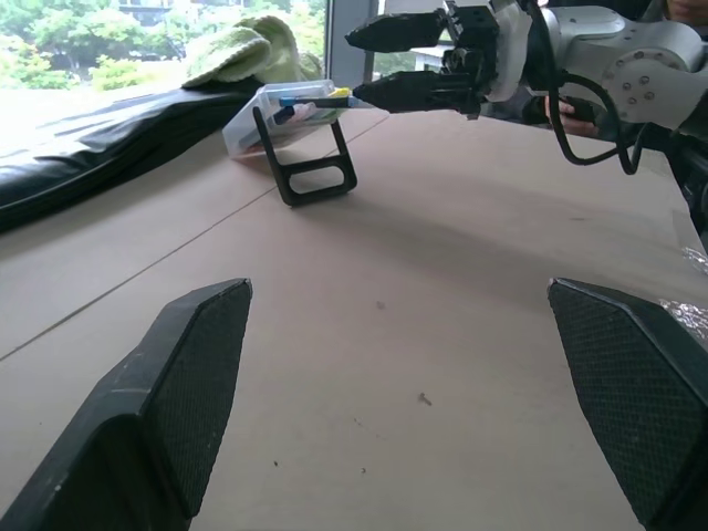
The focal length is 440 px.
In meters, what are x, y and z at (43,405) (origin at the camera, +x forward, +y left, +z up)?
(0.201, 0.145, -0.064)

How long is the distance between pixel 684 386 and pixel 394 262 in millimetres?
267

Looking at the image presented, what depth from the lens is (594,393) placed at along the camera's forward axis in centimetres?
8.2

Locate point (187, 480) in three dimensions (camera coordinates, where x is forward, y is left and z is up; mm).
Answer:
(67, 26, -33)

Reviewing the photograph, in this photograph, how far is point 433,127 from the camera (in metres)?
0.609

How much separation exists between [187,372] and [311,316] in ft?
0.659

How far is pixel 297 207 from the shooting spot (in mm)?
389

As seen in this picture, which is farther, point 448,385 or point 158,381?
point 448,385

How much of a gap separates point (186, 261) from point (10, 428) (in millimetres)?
143

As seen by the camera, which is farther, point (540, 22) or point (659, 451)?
point (540, 22)

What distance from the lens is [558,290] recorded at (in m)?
0.095

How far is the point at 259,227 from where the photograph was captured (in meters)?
0.355

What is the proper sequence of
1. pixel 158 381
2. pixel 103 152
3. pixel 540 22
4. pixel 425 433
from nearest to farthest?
pixel 158 381, pixel 425 433, pixel 540 22, pixel 103 152

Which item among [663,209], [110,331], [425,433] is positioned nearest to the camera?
[425,433]

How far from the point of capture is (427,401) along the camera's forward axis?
0.224 meters

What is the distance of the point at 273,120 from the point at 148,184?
13.1cm

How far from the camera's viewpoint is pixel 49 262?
287 millimetres

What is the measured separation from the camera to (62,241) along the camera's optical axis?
0.306 metres

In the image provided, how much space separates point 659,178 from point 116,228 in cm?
59.4

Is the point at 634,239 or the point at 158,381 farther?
the point at 634,239

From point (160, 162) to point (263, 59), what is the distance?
0.734ft

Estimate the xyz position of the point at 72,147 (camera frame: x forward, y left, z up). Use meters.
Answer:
(0.348, 0.228, 0.099)

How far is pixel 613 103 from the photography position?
0.982 ft
